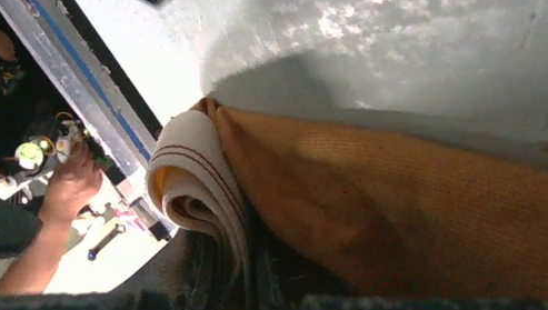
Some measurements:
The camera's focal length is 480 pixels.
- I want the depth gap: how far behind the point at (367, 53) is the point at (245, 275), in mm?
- 25 millimeters
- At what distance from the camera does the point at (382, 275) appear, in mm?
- 80 millimeters
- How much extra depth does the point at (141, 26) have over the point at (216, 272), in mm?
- 52 millimeters
